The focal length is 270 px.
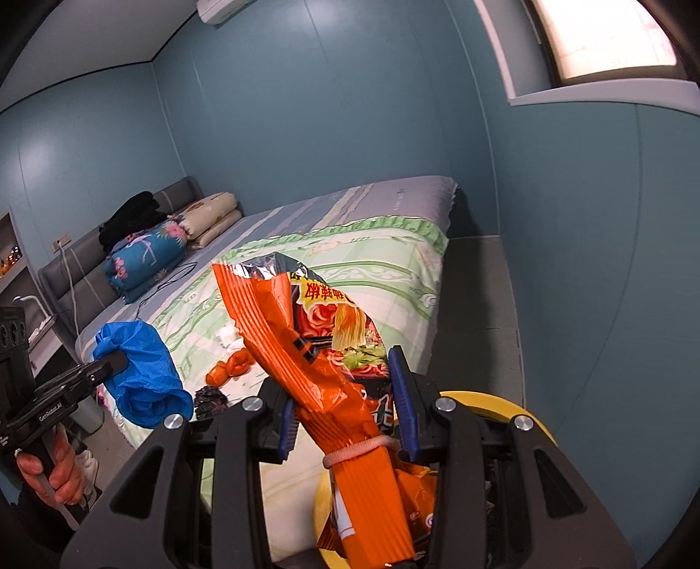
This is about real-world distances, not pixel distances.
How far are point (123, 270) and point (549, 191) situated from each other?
200.4cm

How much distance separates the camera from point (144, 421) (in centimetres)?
13.6

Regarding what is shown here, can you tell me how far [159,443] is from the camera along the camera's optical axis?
0.053 metres

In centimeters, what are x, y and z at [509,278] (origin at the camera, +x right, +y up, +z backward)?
(83.3, 3.0, -122.5)

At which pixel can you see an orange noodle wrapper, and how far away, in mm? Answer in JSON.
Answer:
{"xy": [324, 363], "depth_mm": 88}

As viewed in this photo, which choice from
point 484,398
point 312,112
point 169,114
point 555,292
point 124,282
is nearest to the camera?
point 484,398

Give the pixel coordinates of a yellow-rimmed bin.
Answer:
(516, 412)

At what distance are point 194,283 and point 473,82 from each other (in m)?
1.824

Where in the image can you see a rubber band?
(357,451)

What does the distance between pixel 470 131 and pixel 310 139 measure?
3.535ft

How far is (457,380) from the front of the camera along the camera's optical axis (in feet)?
2.879

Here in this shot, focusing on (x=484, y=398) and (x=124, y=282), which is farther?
(x=124, y=282)

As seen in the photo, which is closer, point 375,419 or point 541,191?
point 375,419

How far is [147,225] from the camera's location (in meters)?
1.475

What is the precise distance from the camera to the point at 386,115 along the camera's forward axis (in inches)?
56.13

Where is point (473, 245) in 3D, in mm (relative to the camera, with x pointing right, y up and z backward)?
(804, 249, -1594)

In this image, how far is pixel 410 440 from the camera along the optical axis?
0.067 meters

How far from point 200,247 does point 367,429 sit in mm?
2101

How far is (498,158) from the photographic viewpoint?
1105mm

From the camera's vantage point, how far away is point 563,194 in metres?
0.367
